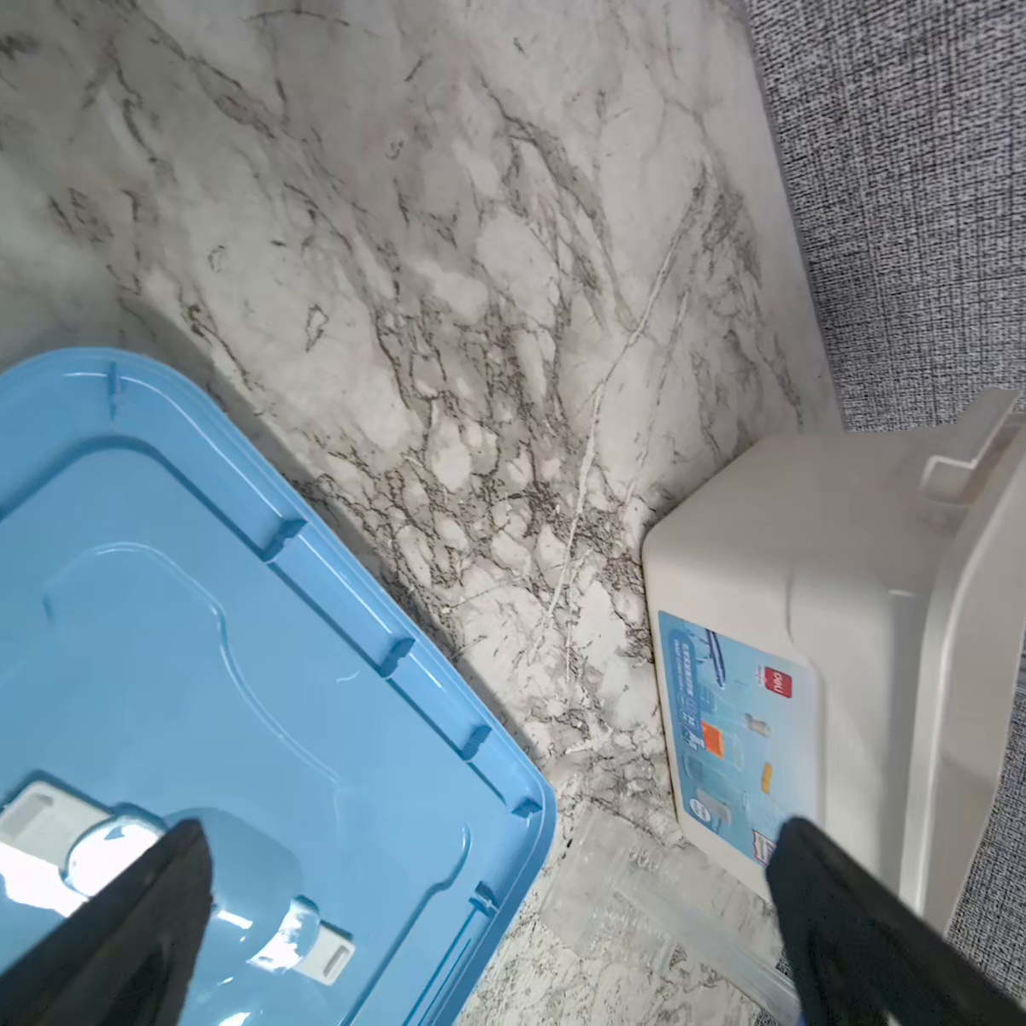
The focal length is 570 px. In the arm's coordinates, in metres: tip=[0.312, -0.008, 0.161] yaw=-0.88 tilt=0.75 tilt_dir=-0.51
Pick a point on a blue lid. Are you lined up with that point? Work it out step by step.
Blue lid: at (73, 604)
Where the gripper would land if lowered straight down: (207, 608)
Offset right in the picture ≈ -0.038 m
Offset up in the picture ≈ 0.011 m
Picture right, in the arm's axes = (cos(yaw), sin(yaw)) = (cos(-0.88), sin(-0.88)) = (0.637, -0.771)
Picture up, in the arm's axes = (-sin(yaw), cos(yaw)) = (0.771, 0.637)
Move = offset right · picture right + offset up · picture up = -0.038 · (0.637, -0.771) + 0.011 · (0.771, 0.637) = (-0.016, 0.036) m
New position = tip + move = (0.312, -0.008) + (-0.016, 0.036) = (0.296, 0.028) m
Distance to move = √((-0.016)² + 0.036²) = 0.039 m
Lined up (within 0.02 m)? 0.039 ≥ 0.02, so no
